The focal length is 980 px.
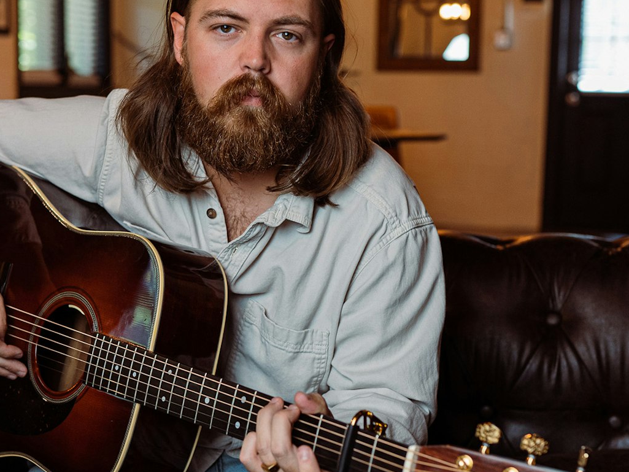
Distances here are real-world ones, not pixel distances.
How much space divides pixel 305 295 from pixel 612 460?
68 cm

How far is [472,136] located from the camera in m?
7.54

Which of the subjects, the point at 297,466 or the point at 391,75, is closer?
the point at 297,466

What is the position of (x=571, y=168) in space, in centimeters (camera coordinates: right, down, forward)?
(191, -50, 740)

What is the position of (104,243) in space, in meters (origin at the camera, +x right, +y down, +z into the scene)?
(-0.32, 0.01, 1.47)

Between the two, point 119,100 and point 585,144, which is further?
point 585,144

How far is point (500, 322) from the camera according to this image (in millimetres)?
1909

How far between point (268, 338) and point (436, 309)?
0.26 m

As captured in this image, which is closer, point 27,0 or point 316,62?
point 316,62

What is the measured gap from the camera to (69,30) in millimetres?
6970

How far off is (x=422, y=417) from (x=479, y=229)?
6.33 metres

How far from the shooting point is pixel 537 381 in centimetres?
189

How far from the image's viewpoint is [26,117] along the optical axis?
5.53 ft

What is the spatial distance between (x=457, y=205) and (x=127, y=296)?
21.1 feet

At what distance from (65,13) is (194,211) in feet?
18.6

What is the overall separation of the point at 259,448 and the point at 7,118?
85 centimetres

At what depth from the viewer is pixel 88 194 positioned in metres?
1.68

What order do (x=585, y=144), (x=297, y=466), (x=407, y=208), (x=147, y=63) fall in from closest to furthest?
1. (x=297, y=466)
2. (x=407, y=208)
3. (x=147, y=63)
4. (x=585, y=144)

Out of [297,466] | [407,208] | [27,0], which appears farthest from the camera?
[27,0]

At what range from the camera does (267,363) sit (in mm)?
1514

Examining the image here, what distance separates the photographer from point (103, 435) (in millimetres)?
1358

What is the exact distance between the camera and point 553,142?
7.40 metres

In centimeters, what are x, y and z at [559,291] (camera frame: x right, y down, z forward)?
(48, 11, 193)
